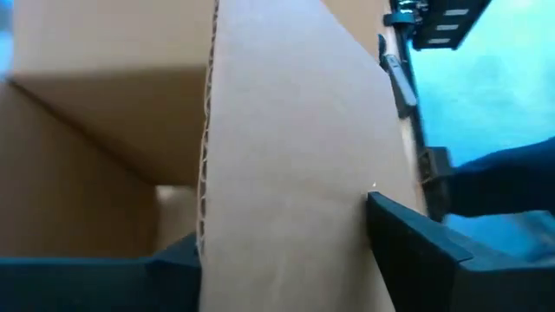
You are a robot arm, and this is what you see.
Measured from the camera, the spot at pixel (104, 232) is 29.0 centimetres away.
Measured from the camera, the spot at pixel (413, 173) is 42.6 centimetres away.
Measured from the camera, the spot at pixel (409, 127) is 45.8 centimetres away.
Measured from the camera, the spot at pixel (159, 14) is 18.8 centimetres away.
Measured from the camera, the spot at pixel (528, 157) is 43.0 centimetres away.
